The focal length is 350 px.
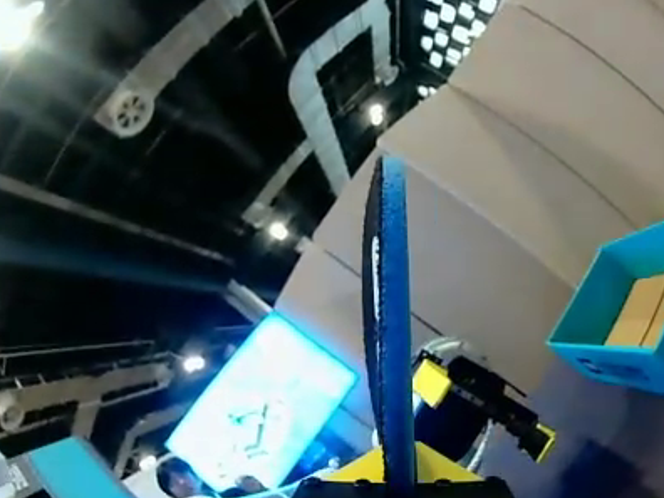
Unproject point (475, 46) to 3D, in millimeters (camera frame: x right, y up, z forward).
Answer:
(855, 1420, 1964)

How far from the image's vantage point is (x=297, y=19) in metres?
4.380

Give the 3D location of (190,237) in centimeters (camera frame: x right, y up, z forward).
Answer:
(-245.6, 28.2, 578.2)

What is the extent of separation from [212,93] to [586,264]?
4810mm

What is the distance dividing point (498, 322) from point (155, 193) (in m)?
4.852

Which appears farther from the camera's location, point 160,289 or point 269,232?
point 269,232

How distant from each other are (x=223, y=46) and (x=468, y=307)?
14.542 ft

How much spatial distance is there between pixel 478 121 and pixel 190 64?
12.340 ft

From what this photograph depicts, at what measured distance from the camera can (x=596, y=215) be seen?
1790 millimetres

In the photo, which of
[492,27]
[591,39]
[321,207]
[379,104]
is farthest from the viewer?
[321,207]

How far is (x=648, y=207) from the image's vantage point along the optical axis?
1.670m

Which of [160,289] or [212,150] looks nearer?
[212,150]

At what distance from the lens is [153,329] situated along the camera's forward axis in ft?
19.540

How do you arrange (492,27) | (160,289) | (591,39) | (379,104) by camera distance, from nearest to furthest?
(591,39)
(492,27)
(160,289)
(379,104)

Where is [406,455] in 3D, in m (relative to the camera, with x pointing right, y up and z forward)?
(0.017, -0.052, 0.077)

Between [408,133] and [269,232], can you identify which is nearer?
[408,133]

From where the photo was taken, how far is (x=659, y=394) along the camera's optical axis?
0.356 metres

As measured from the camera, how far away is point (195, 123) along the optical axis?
4.597 meters

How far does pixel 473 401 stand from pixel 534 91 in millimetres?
2293

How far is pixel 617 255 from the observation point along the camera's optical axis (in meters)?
0.641

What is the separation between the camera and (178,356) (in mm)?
6287

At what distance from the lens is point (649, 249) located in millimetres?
526

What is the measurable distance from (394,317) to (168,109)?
5.038 metres
